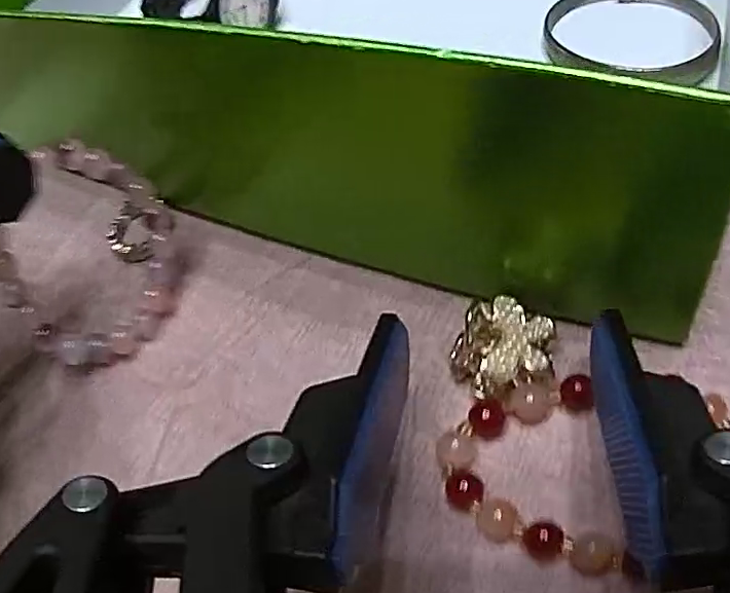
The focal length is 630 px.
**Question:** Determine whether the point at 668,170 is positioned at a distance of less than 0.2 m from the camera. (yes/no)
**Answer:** Yes.

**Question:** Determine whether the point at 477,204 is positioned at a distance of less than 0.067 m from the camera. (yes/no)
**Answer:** No.

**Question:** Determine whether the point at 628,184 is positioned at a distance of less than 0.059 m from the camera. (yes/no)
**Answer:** No.

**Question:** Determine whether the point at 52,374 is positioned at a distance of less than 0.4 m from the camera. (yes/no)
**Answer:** Yes.

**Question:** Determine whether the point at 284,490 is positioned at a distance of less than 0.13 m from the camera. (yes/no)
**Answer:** Yes.

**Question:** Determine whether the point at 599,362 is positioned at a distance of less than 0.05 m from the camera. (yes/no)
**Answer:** No.

